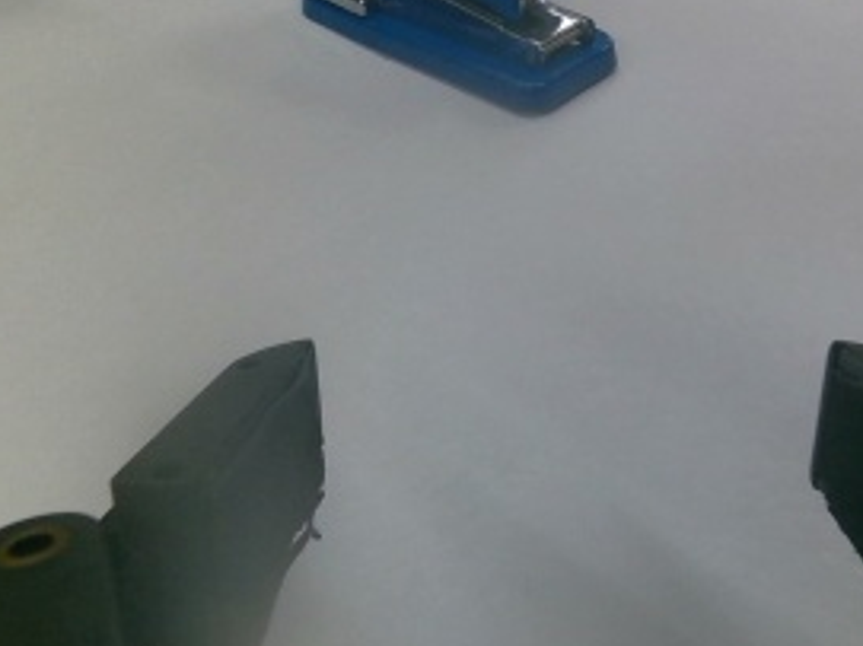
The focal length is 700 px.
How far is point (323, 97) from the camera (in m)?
0.244
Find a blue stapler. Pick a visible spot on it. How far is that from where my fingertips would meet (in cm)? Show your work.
Where the fingertips would meet: pixel (560, 376), depth ≈ 11.2 cm
Blue stapler: pixel (463, 14), depth ≈ 24.2 cm
Forward = object depth - fingertip depth = 24.2 - 11.2 = 13.0 cm
Right of the fingertips ≈ -2.3 cm
Down from the fingertips ≈ -11.9 cm
Total distance = sqrt(forward^2 + right^2 + down^2) = sqrt(13.0^2 + (-2.3)^2 + (-11.9)^2) = 17.8 cm
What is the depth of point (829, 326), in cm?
16.9
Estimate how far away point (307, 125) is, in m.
0.233
